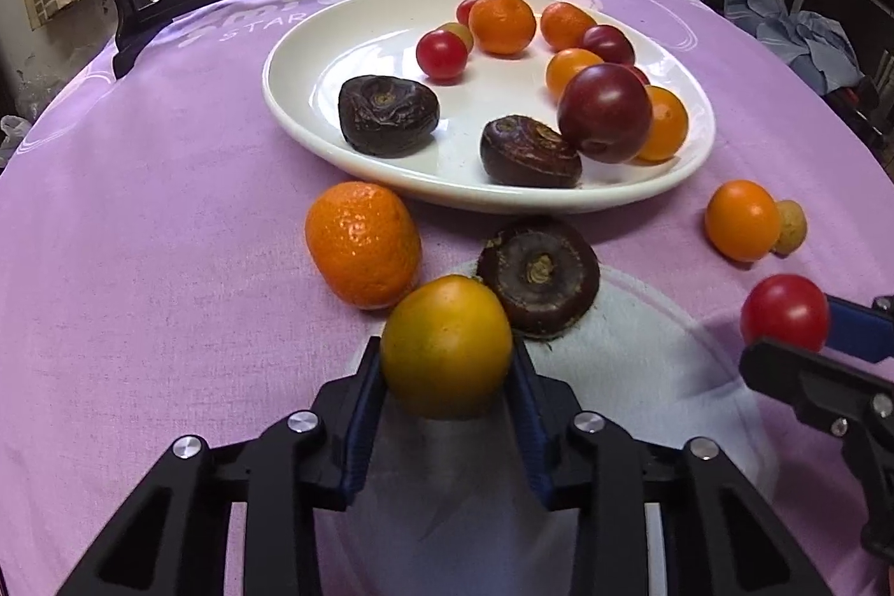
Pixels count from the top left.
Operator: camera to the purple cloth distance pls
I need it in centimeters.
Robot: 16.4 centimeters
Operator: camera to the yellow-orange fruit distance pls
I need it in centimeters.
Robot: 9.5 centimeters
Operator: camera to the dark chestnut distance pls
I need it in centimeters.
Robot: 12.4 centimeters
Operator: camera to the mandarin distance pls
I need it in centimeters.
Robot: 11.3 centimeters
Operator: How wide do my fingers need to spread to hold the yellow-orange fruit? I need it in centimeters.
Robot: 3.5 centimeters
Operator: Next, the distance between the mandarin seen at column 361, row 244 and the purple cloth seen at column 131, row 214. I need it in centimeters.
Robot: 15.7 centimeters
